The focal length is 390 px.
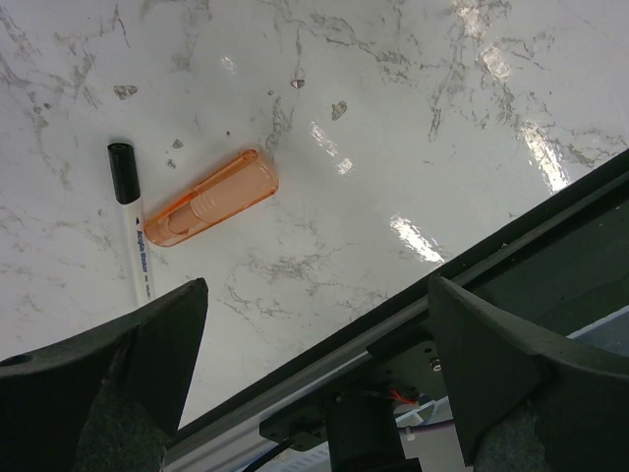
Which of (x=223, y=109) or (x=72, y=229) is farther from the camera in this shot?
(x=72, y=229)

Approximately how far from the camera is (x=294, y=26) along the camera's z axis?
0.17 meters

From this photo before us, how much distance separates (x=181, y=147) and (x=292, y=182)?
6.3 centimetres

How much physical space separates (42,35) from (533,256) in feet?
1.03

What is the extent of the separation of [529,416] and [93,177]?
0.22 m

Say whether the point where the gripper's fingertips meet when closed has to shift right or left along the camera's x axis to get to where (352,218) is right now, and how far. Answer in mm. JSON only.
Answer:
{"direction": "right", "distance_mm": 22}

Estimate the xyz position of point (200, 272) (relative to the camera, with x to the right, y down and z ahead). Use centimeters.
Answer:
(-8.0, 2.4, 25.7)

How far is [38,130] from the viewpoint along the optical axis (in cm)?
18.9

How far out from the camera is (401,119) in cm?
20.7

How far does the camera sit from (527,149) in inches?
8.91

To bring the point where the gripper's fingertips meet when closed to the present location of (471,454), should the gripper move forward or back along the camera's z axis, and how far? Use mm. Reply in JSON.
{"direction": "back", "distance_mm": 42}

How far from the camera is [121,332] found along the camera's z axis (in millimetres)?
92

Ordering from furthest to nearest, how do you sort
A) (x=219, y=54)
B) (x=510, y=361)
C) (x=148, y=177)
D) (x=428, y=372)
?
(x=428, y=372) > (x=148, y=177) > (x=219, y=54) > (x=510, y=361)

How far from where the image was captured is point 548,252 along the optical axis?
0.28m

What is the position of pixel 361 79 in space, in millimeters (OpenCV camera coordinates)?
(20, -79, 191)

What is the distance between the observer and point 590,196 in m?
0.26

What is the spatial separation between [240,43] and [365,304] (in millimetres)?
196

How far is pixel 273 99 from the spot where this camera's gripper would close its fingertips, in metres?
0.10

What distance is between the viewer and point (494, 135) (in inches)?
8.60

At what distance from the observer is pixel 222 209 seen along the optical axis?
21.4cm

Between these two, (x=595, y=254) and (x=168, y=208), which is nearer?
(x=168, y=208)

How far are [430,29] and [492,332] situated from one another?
151 millimetres

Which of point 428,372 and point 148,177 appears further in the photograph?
point 428,372

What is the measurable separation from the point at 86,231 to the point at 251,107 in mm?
126

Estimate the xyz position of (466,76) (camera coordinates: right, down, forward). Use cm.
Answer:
(7.5, -8.3, 19.6)

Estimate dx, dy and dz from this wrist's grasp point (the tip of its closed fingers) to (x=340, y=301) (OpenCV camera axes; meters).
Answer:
(0.017, 0.029, 0.140)

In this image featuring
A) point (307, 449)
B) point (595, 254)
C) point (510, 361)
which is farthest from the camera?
point (307, 449)
